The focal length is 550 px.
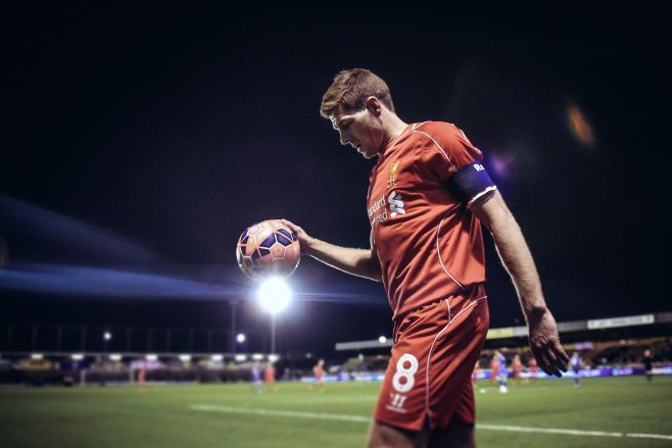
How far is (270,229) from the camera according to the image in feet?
8.34

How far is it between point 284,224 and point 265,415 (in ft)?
60.3

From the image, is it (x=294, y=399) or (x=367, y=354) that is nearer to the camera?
(x=367, y=354)

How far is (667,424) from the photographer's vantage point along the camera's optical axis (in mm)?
11296

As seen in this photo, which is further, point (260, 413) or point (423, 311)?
point (260, 413)

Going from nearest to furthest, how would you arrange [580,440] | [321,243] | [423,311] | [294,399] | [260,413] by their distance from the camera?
[423,311], [321,243], [580,440], [260,413], [294,399]

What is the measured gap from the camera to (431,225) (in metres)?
2.28

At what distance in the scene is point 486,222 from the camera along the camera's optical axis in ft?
6.75

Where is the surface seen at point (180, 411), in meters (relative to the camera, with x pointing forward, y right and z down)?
(22.40, -6.35, 7.68)

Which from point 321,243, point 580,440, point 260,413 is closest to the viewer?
point 321,243

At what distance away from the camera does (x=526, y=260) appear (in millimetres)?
1963

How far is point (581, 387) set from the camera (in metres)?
29.4

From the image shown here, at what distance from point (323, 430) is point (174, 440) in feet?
12.5

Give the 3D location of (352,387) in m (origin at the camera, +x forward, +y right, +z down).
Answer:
(43.16, 1.35, 12.96)

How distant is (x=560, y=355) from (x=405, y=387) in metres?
0.59

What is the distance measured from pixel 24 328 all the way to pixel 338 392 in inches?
2114

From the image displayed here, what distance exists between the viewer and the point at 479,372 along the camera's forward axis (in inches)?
111

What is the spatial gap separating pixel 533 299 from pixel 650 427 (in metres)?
12.1

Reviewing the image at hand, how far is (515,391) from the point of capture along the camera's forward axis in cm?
2743

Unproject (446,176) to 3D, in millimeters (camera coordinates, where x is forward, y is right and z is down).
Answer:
(2183, 443, -191)

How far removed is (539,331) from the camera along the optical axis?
73.4 inches

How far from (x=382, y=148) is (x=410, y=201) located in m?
0.34

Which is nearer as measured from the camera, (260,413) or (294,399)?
(260,413)
